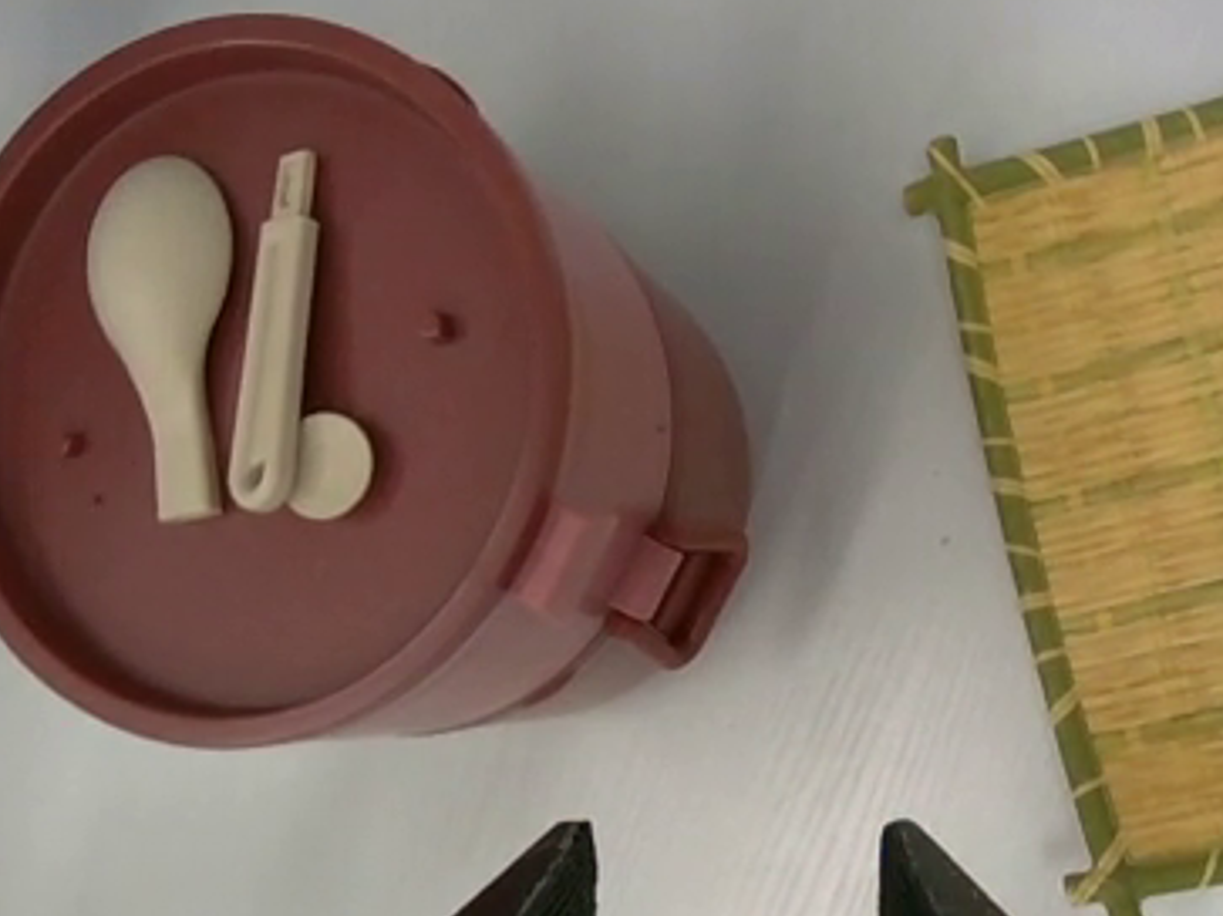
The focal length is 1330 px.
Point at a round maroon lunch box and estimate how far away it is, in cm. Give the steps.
Location: (547, 527)
Opposite edges: (305, 22), (358, 727)
Size in pixels = √((358 − 305)² + (727 − 22)²) = 707 px
Real size ≈ 13.9 cm
Distance from the camera = focal length × real size ÷ size in pixels = 1330 × 13.9 ÷ 707 = 26.1 cm
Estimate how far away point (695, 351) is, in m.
0.352
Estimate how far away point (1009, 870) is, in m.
0.385
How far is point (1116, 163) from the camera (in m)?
0.368
